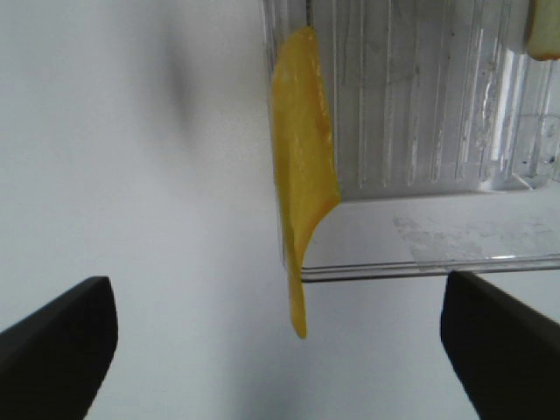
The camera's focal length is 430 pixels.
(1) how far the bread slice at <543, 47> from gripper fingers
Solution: Around 14.0 centimeters
